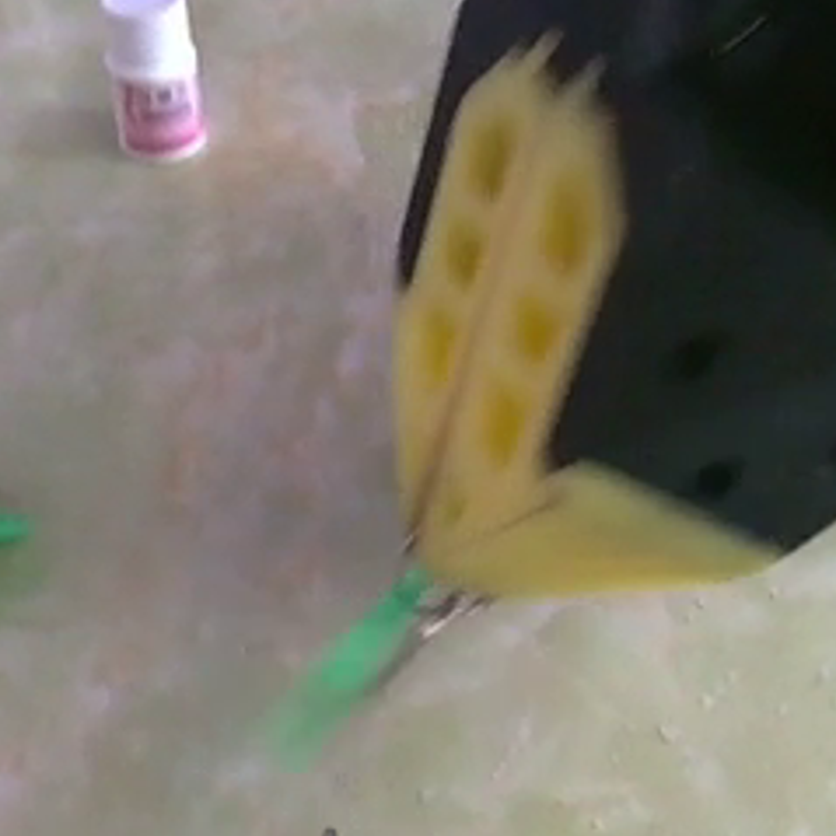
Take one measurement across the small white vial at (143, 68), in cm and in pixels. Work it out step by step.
Real size ≈ 2.7 cm
Edges: (110, 73), (197, 62)
Size in pixels = √((197 − 110)² + (73 − 62)²) = 88 px
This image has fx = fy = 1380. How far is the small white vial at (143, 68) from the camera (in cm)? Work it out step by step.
Depth = focal length × real size / size in pixels = 1380 × 2.7 / 88 = 42.3 cm
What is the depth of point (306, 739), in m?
0.302
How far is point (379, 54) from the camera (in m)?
0.481
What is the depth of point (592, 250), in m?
0.136
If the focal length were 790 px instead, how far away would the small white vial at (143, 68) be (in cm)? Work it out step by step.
Depth = focal length × real size / size in pixels = 790 × 2.7 / 88 = 24.2 cm
